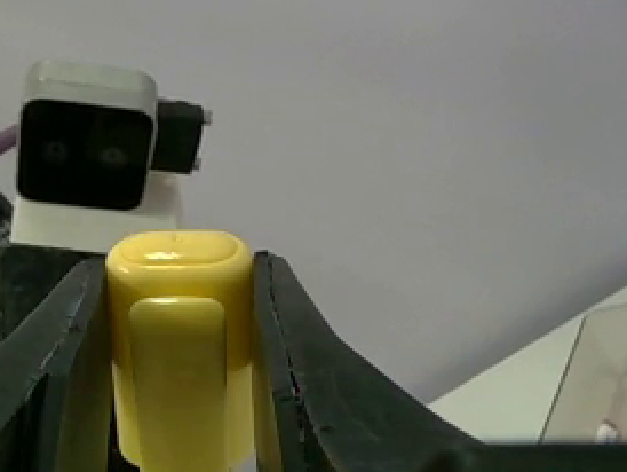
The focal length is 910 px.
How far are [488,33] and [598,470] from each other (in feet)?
2.634

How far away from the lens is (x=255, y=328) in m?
0.121

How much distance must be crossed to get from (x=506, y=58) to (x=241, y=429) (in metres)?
0.716

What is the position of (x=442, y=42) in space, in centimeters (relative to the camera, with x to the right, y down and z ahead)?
(11.3, -17.0, 80.0)

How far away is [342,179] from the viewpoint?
82.1 centimetres

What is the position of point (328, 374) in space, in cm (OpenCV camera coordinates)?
(0.1, 1.4, 9.7)

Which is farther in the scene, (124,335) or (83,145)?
(83,145)

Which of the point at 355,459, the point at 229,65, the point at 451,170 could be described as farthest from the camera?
the point at 451,170

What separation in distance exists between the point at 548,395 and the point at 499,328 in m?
0.115

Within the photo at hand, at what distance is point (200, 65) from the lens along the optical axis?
30.48 inches

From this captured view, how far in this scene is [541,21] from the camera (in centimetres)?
80.7

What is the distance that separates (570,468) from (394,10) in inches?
30.73

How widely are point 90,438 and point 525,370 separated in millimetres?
747

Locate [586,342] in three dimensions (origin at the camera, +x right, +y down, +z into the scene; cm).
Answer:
(20.5, 7.9, 71.6)

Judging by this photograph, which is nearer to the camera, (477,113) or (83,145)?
(83,145)

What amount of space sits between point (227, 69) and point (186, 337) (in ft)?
2.194

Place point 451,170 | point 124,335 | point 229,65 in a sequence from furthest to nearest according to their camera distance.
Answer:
1. point 451,170
2. point 229,65
3. point 124,335

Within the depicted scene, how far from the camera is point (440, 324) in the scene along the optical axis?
2.860 ft

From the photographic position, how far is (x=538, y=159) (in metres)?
0.841

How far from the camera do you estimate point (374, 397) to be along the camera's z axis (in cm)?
9.1

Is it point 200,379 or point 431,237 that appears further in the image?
point 431,237

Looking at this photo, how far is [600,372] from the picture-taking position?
71.7 cm

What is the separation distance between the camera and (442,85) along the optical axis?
81.0cm
